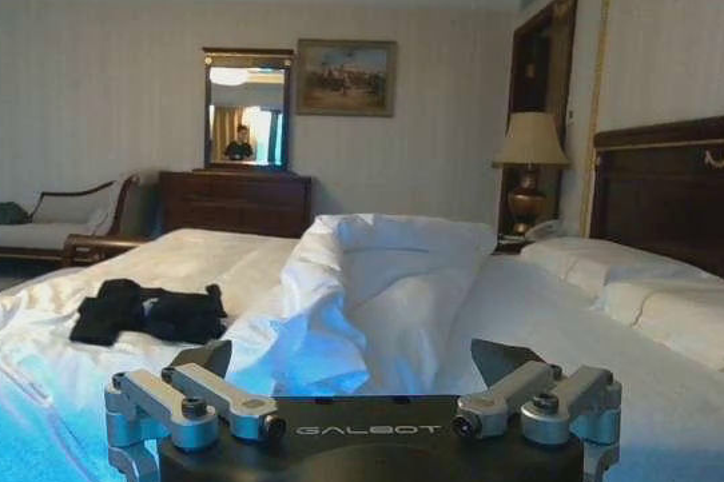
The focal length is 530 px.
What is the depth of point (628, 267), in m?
1.749
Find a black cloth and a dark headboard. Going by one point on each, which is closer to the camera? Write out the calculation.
Black cloth: pixel (124, 306), depth ≈ 111.1 cm
Dark headboard: pixel (673, 179), depth ≈ 197.4 cm
Comparison: 111.1 < 197.4
Closer to the camera: black cloth
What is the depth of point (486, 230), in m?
1.982
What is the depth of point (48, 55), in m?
4.293
